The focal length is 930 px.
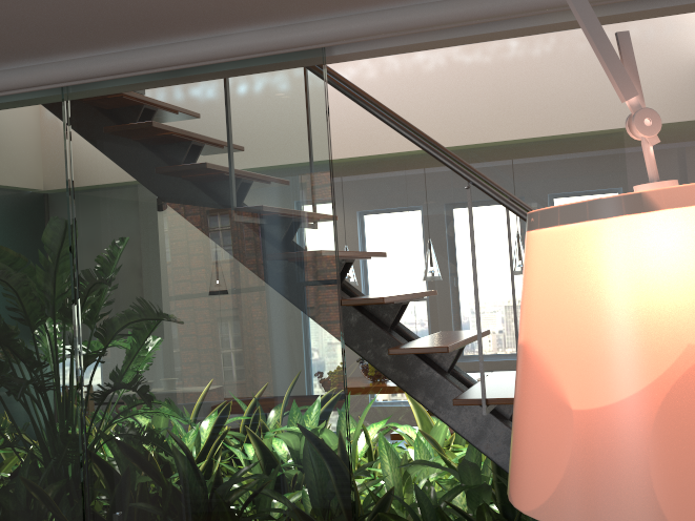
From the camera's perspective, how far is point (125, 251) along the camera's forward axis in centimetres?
301

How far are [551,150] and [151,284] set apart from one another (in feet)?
9.03

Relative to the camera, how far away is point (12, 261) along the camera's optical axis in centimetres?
315

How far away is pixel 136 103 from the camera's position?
3.00 m

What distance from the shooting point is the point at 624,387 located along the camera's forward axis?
669 mm

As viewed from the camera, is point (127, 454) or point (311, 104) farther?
point (127, 454)

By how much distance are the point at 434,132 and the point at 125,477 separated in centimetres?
275

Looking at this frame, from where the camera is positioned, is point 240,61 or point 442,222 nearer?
point 240,61

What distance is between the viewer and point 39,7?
2443 millimetres

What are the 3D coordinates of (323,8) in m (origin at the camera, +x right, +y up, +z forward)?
(-0.07, 0.71, 2.62)

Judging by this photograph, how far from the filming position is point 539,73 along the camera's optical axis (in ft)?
16.0

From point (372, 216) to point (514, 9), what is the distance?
2.85m

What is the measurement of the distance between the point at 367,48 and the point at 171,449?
1.39 meters

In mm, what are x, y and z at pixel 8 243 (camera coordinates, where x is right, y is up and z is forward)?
(-1143, 59, 3151)

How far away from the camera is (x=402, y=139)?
16.8 feet

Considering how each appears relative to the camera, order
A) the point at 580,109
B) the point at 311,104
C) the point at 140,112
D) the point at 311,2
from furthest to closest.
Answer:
the point at 580,109 → the point at 140,112 → the point at 311,104 → the point at 311,2

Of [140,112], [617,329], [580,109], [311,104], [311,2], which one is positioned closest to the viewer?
[617,329]

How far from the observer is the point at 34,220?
3119 millimetres

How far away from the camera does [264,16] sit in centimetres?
265

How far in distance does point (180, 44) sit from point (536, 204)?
2.71 m

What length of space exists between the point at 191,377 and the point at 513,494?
7.39ft

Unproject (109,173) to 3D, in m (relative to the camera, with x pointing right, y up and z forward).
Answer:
(-0.77, 0.28, 3.03)

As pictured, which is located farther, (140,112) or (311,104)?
(140,112)
